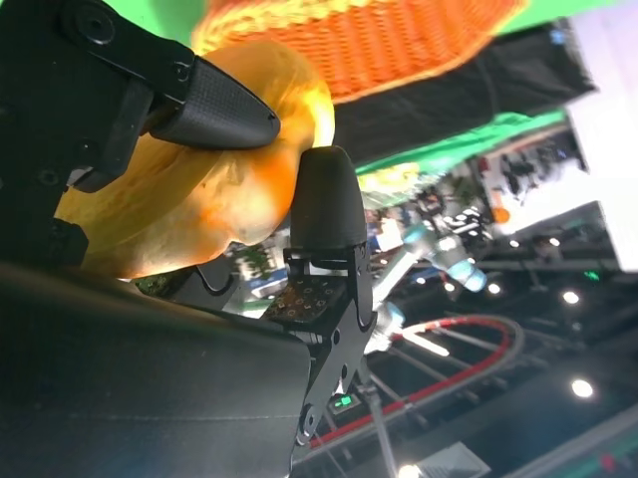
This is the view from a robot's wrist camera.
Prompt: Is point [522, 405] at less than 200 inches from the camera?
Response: Yes

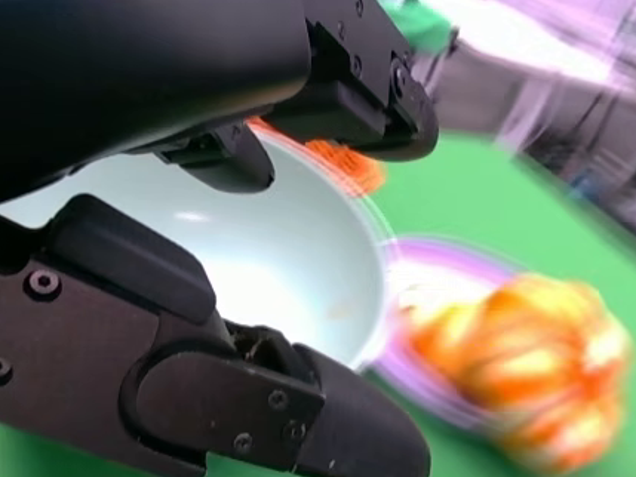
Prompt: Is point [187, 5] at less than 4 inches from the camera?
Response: Yes

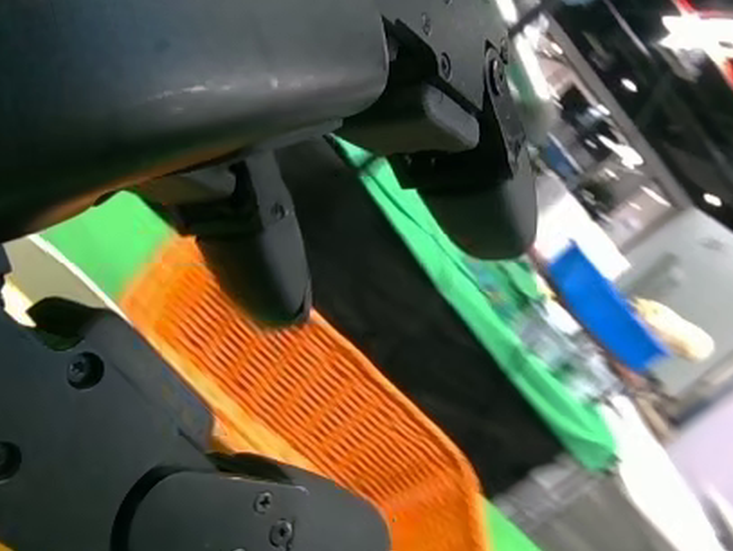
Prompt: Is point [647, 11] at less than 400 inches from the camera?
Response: Yes

